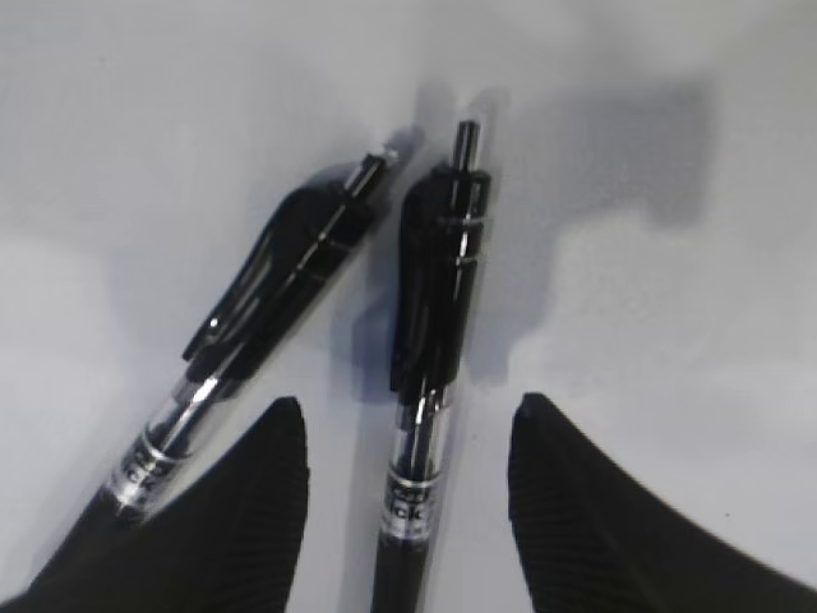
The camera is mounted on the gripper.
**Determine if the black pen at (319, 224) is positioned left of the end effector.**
yes

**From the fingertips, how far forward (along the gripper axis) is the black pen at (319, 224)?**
~0.010 m

